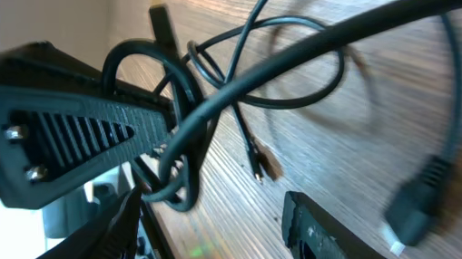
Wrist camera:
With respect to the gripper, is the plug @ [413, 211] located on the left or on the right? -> right
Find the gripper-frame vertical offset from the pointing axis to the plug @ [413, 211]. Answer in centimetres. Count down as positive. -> 3
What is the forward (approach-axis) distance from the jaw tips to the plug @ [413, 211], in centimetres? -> 3
